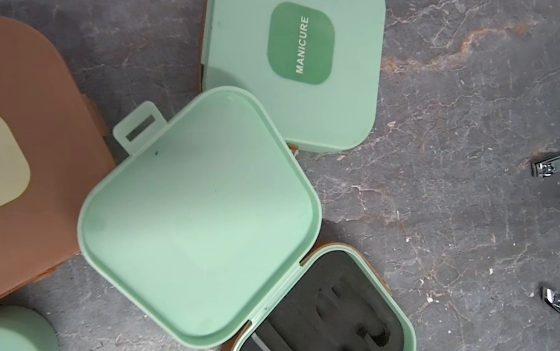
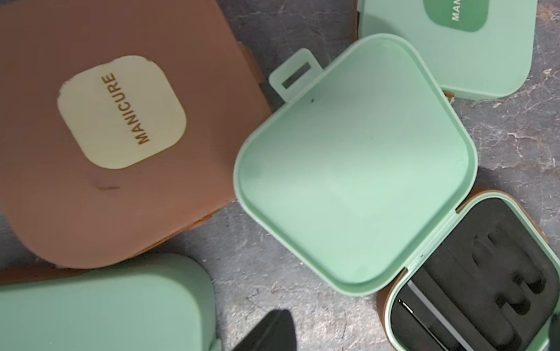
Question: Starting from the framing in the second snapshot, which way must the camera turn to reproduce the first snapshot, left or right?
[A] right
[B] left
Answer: [A]

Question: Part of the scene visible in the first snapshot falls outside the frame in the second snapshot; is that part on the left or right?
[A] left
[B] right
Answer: [B]

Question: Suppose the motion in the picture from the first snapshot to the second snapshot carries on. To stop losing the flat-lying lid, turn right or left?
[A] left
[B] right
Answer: [B]

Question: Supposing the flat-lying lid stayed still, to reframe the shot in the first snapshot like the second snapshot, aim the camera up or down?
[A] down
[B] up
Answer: [A]

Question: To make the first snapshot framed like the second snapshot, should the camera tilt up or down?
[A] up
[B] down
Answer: [B]

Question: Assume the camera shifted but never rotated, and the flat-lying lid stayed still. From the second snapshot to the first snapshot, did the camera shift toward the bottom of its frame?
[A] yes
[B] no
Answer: [B]

